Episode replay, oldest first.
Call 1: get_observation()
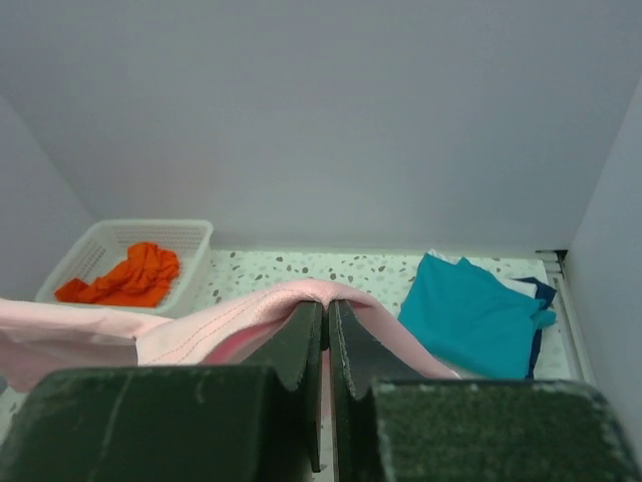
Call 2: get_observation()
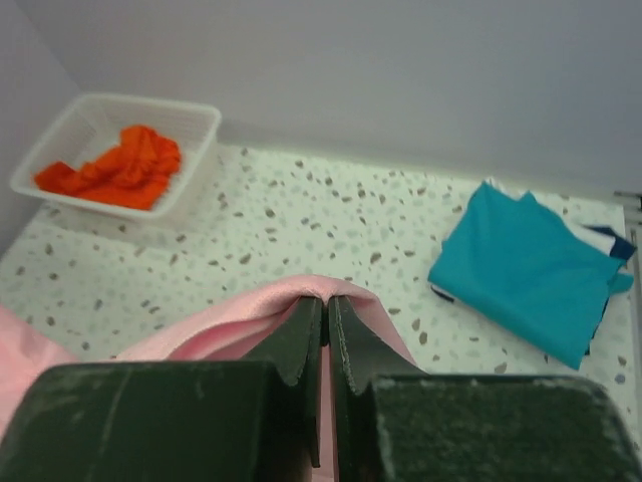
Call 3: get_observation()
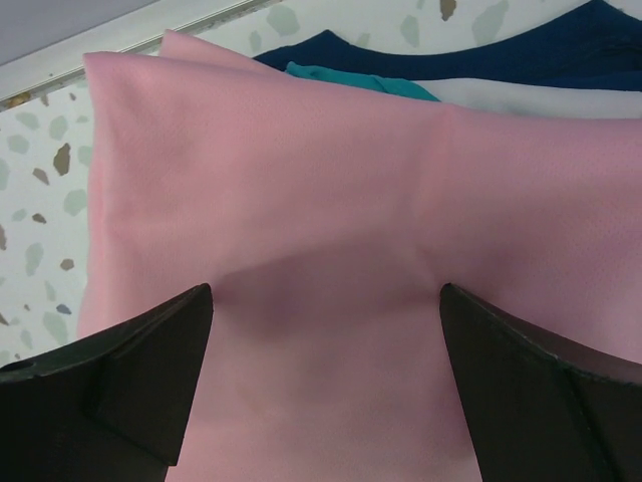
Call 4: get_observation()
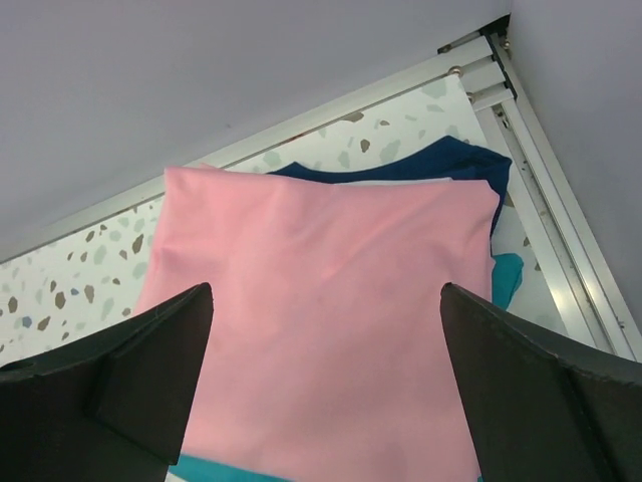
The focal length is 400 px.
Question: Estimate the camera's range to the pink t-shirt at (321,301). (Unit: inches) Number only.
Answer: 9.8

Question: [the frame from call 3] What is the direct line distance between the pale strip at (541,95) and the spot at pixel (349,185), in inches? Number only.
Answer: 3.8

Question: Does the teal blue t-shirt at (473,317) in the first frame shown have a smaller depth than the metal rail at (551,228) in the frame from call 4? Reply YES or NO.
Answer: NO

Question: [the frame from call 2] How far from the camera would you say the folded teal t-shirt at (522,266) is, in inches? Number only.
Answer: 22.1

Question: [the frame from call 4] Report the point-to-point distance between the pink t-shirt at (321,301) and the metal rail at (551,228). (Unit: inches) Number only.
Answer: 7.8

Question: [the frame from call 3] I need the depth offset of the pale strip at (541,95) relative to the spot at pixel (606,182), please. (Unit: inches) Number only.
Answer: 1.4

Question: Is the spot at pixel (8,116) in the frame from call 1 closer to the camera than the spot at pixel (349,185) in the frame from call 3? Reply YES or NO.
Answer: NO

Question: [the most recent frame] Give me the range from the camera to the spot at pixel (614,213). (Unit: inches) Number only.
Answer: 10.3

